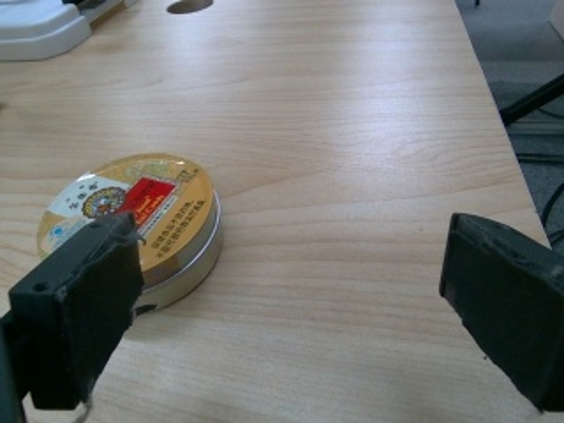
tin visible:
YES
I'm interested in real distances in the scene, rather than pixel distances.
distance between the spot at (143, 341) and the spot at (450, 30):
0.292m
